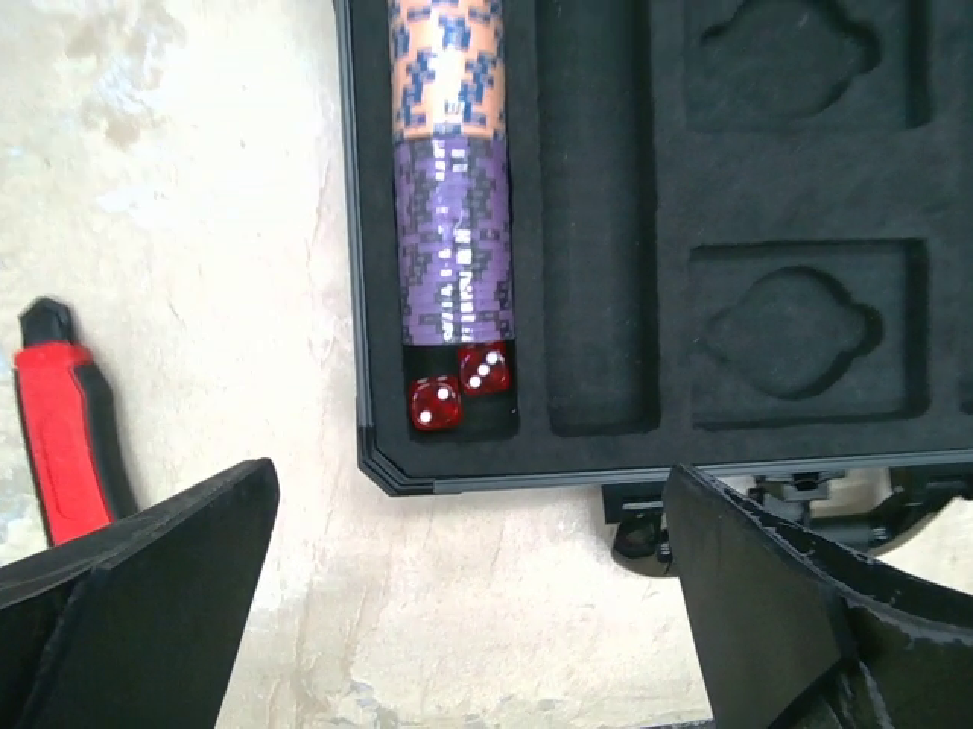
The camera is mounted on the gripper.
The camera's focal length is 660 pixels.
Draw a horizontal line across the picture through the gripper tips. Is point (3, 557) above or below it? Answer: below
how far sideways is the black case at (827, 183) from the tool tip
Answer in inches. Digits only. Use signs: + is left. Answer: -4.9
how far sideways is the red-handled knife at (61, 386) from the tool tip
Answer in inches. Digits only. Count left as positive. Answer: +6.7
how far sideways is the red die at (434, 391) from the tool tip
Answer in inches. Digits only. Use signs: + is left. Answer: +0.7
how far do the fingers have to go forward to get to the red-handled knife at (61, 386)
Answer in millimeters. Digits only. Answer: 89
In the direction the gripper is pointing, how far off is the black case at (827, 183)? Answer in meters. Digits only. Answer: 0.127
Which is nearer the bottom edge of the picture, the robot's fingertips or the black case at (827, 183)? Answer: the robot's fingertips
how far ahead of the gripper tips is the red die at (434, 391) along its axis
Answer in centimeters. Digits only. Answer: 7.5
